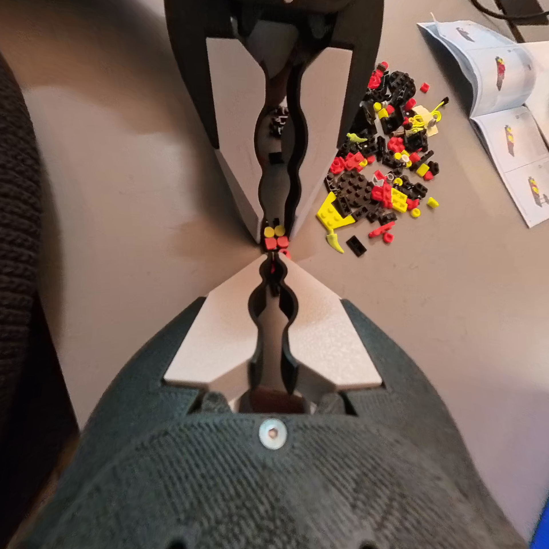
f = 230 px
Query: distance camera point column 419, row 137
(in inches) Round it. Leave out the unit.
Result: 9
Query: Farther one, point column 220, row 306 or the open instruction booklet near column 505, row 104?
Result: open instruction booklet near column 505, row 104
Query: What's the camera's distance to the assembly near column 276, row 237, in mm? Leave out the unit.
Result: 164
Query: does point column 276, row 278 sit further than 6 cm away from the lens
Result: Yep.
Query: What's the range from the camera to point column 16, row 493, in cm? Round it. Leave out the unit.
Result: 11
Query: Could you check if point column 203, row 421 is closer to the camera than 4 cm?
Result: Nope.
